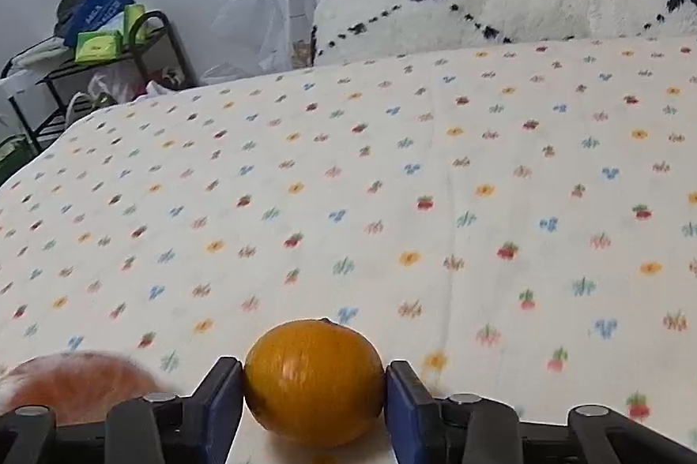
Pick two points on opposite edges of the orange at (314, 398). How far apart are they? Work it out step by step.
Real size ≈ 3.1 cm
Edge pixels: (314, 319), (314, 447)
Size in pixels = 447 - 319 = 128 px
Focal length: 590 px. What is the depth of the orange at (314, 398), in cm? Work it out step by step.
Distance from the camera = focal length · real size / size in pixels = 590 · 3.1 / 128 = 14.3 cm
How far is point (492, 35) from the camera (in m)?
0.54
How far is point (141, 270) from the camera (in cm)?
26.1
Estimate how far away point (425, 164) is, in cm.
26.2
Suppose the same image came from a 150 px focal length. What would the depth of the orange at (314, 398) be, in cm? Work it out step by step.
Distance from the camera = focal length · real size / size in pixels = 150 · 3.1 / 128 = 3.6 cm
